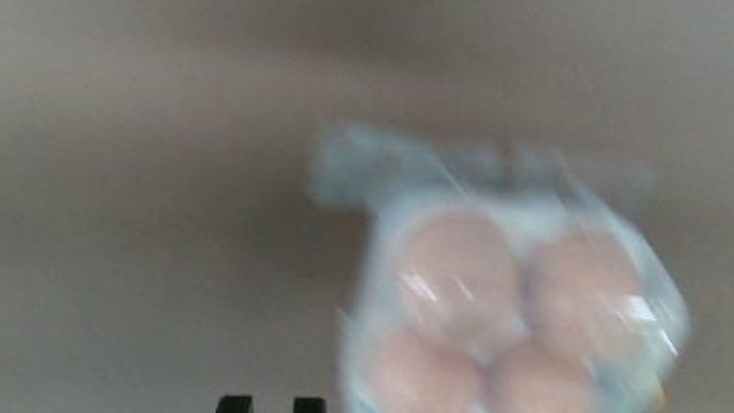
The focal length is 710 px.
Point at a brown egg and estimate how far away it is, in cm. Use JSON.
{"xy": [424, 383], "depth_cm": 25.5}
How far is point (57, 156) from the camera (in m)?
0.26
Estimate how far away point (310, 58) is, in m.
0.25
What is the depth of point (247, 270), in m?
0.29
